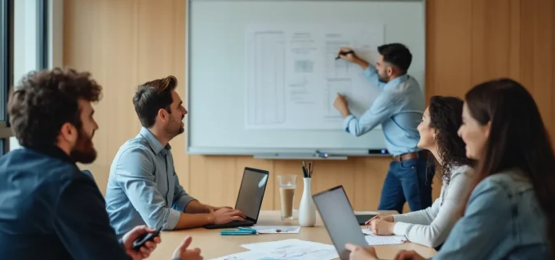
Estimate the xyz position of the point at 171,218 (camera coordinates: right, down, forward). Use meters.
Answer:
(-0.41, 0.34, 2.41)

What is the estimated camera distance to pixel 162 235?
2338 millimetres

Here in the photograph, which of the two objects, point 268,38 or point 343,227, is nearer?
point 343,227

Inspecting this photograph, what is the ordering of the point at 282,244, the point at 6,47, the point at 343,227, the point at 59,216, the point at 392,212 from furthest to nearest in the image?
the point at 6,47 → the point at 392,212 → the point at 282,244 → the point at 343,227 → the point at 59,216

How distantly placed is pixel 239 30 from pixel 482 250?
9.84 feet

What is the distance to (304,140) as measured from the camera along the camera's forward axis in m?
4.16

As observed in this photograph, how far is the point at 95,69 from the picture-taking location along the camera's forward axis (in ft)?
13.9

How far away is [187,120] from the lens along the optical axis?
13.8 feet

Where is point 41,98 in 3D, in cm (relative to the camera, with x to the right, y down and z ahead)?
(-56, -7, 146)

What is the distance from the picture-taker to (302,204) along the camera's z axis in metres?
2.54

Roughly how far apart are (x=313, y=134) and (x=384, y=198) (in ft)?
2.12

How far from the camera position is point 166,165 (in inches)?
106

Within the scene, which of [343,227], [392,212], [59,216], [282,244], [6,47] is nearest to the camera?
[59,216]

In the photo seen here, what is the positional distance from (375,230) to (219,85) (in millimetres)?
2080

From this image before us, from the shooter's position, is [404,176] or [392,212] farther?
[404,176]

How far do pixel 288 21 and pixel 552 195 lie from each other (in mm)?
2906

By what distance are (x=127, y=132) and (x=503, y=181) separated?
10.6 feet

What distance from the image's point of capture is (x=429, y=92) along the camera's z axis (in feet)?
13.6

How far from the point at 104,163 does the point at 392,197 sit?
6.46 feet

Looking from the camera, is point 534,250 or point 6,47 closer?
point 534,250

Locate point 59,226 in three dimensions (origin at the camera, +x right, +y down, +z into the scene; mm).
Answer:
(-484, 213, 1378)

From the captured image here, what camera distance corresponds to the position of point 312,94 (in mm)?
4146

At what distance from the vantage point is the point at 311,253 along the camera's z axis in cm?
203
